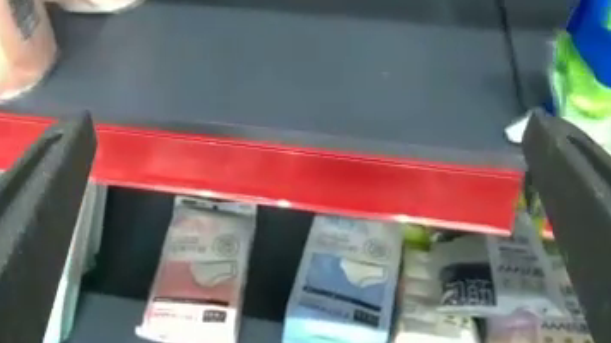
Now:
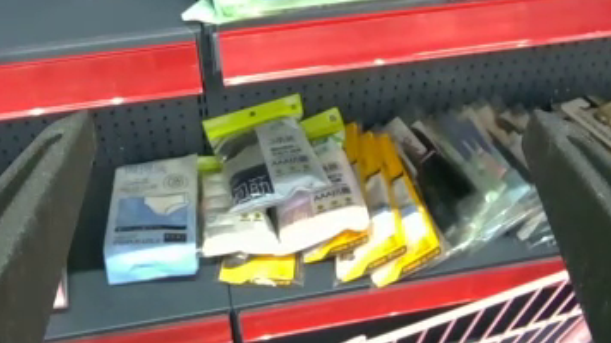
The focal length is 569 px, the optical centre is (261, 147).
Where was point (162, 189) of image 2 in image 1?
[361, 254]
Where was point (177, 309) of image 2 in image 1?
out of view
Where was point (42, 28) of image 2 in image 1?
[331, 107]
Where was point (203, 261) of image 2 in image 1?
out of view
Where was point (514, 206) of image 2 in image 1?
out of view
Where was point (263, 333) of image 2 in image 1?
out of view
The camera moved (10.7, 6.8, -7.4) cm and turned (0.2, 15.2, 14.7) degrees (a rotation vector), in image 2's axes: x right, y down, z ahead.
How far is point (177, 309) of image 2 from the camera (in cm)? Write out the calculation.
Same point in image 1: out of view, so can't triangulate
Estimated depth ≈ 72.5 cm
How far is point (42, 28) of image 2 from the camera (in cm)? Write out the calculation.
Same point in image 1: (331, 107)
Lens distortion: small
With the camera's turn undone = (331, 107) rotated by (-0.2, -15.2, -14.7) degrees = (168, 112)
Shift in x = 168 − 42 = 126 px
Pixels from centre = 168 − 261 = -93 px
Depth = (focal length × move right − pixels from centre × move ahead) ÷ shift = (569 × 10.7 − (-93) × (-7.4)) ÷ 126 = (6088.3 − 688.2) ÷ 126 = 5400.1 ÷ 126 = 42.9 cm
